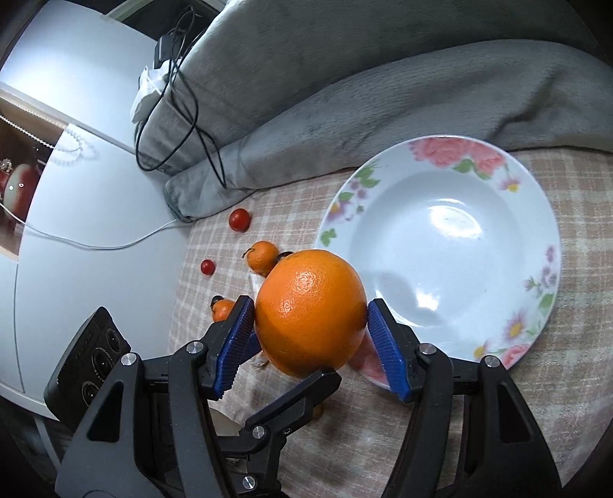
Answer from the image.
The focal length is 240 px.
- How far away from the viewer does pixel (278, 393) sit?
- It's 203 millimetres away.
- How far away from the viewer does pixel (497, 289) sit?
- It's 112 millimetres away.
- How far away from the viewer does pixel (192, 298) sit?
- It's 383 millimetres away.
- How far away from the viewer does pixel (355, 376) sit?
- It's 166 millimetres away.
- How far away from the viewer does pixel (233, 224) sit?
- It's 322 millimetres away.
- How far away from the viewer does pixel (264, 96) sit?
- It's 225 millimetres away.
